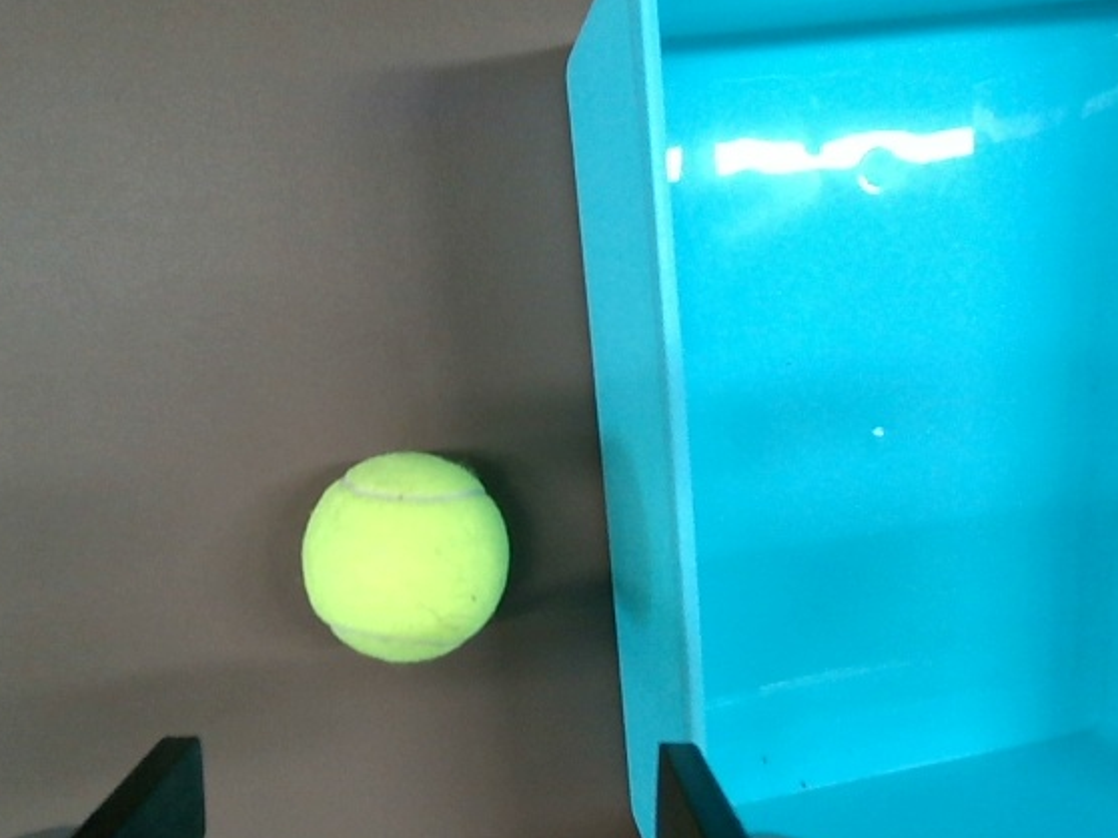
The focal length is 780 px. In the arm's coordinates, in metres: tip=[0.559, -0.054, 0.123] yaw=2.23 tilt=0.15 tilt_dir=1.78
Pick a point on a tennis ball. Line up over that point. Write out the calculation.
Tennis ball: at (405, 550)
Spot straight below the gripper: (418, 638)
Error right in the image ≈ -0.003 m
Error up in the image ≈ 0.027 m
Image right, in the arm's axes = (cos(yaw), sin(yaw)) = (cos(2.23), sin(2.23)) = (-0.612, 0.790)
Image up, in the arm's axes = (-sin(yaw), cos(yaw)) = (-0.790, -0.612)
Move = error right × image right + error up × image up = -0.003 × (-0.612, 0.790) + 0.027 × (-0.790, -0.612) = (-0.019, -0.019) m
New position = tip + move = (0.559, -0.054) + (-0.019, -0.019) = (0.540, -0.073) m
Length of the move = √((-0.019)² + (-0.019)²) = 0.027 m
Lined up already (within 0.02 m)? 0.027 ≥ 0.02, so no
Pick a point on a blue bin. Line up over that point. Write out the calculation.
Blue bin: at (854, 199)
Spot straight below the gripper: (418, 638)
Error right in the image ≈ 0.165 m
Error up in the image ≈ 0.136 m
Image right, in the arm's axes = (cos(yaw), sin(yaw)) = (cos(2.23), sin(2.23)) = (-0.612, 0.790)
Image up, in the arm's axes = (-sin(yaw), cos(yaw)) = (-0.790, -0.612)
Move = error right × image right + error up × image up = 0.165 × (-0.612, 0.790) + 0.136 × (-0.790, -0.612) = (-0.208, 0.047) m
New position = tip + move = (0.559, -0.054) + (-0.208, 0.047) = (0.351, -0.007) m
Length of the move = √((-0.208)² + 0.047²) = 0.213 m
Lined up already (within 0.02 m)? 0.213 ≥ 0.02, so no
